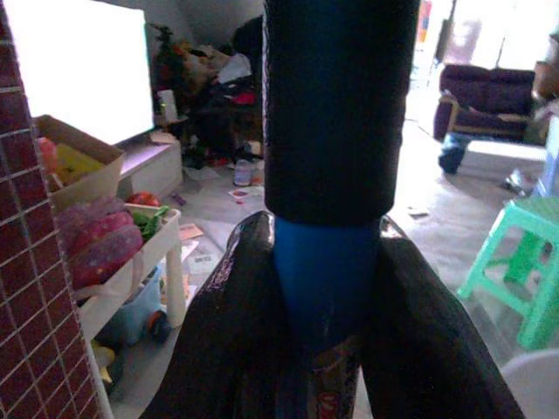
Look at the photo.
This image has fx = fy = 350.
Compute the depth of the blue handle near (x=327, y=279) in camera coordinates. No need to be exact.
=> Its depth is about 0.06 m.
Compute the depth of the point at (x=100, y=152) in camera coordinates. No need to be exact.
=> Its depth is about 0.98 m.
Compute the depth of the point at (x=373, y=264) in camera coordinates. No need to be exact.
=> Its depth is about 0.07 m.
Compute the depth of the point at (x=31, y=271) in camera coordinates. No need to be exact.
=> Its depth is about 0.48 m.
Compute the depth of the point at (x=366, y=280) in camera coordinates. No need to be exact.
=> Its depth is about 0.07 m.
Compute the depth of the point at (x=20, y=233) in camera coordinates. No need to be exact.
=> Its depth is about 0.45 m.
